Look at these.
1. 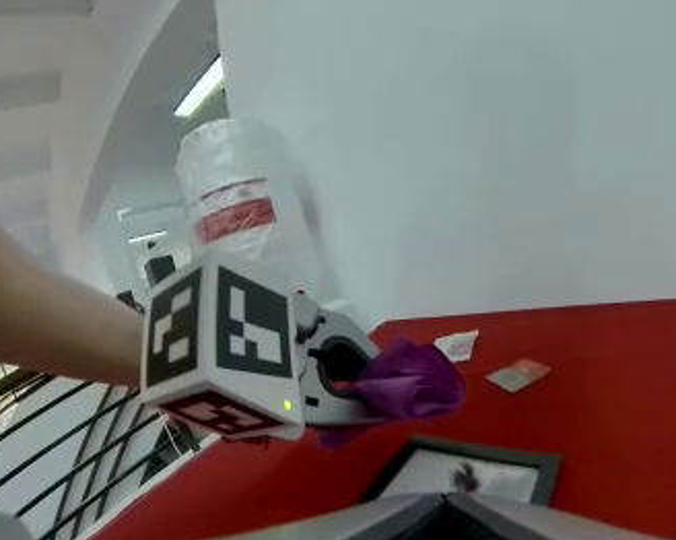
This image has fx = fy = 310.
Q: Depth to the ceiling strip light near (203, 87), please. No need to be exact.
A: Roughly 2985mm from the viewpoint.
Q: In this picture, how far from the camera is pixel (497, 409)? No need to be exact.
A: Estimated at 291mm.
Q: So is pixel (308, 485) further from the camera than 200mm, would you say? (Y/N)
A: Y
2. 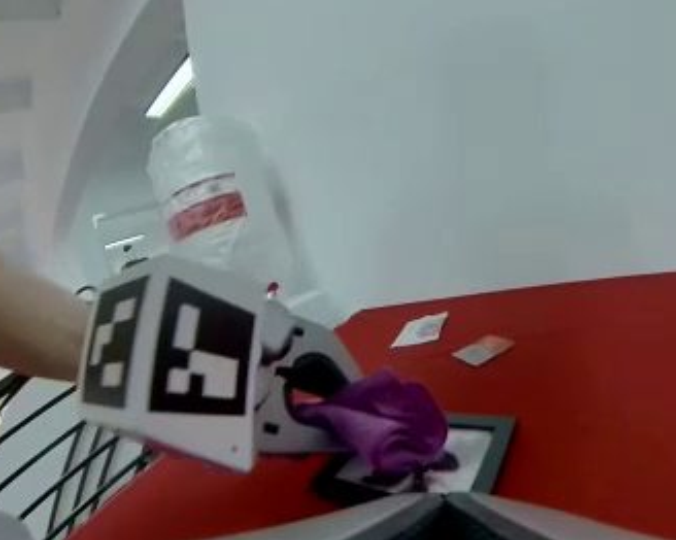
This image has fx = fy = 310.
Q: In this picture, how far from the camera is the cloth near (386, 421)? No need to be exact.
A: Close to 194mm.
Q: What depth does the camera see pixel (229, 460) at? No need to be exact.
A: Looks like 127mm.
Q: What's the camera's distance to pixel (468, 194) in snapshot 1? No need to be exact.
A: Estimated at 606mm.
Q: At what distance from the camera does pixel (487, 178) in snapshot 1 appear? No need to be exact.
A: I'd estimate 576mm.
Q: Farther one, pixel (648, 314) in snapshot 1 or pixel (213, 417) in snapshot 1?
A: The farther one is pixel (648, 314) in snapshot 1.
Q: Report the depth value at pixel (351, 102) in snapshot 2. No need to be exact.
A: The camera is 723mm from pixel (351, 102) in snapshot 2.
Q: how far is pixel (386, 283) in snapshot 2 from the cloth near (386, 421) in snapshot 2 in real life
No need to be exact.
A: Just about 589mm.
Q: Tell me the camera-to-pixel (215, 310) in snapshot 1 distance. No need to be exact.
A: About 153mm.
